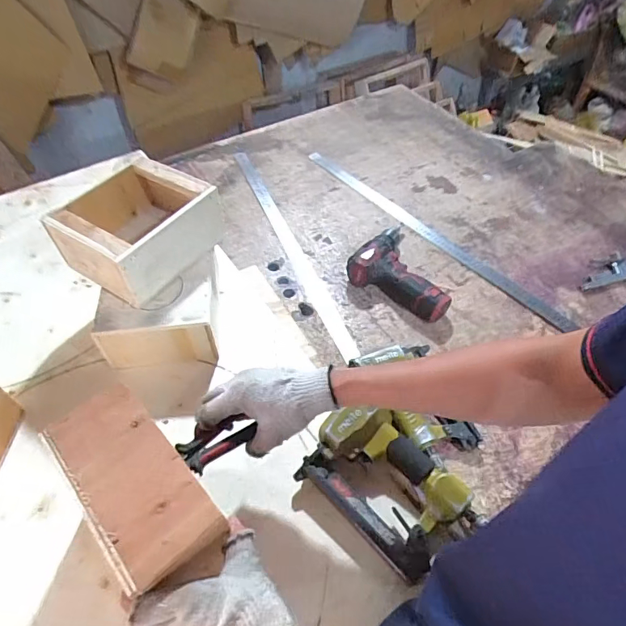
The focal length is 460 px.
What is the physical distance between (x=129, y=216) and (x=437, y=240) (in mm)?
571

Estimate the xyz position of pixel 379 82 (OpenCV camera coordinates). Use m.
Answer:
(0.251, -0.864, 1.709)

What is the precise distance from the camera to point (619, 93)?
1954mm

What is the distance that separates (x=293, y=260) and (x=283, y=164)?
0.308m

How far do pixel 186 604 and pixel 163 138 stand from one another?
1.668 m

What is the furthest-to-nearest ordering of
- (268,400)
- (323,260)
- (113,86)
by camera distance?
(113,86), (323,260), (268,400)

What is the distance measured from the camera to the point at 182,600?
39.2 cm

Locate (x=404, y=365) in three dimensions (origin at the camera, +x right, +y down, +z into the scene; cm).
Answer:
(9.8, 5.6, 48.6)

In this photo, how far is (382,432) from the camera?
1.949 feet

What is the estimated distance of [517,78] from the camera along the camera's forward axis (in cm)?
193.7

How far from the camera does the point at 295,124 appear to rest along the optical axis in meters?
1.173

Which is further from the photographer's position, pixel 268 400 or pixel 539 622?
pixel 268 400

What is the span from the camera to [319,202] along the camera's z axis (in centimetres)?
98.8

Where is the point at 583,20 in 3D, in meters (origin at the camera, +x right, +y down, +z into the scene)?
(1.069, -1.156, 1.799)

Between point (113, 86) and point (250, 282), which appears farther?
point (113, 86)

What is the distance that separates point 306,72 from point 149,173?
1.210m

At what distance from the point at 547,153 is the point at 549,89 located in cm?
127.9

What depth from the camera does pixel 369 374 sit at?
492 millimetres

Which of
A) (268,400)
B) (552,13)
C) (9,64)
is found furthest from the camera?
(552,13)

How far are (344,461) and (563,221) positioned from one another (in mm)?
681

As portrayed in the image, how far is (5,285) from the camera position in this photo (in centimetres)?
81.8

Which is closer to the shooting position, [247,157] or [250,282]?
[250,282]

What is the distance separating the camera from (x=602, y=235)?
887 mm
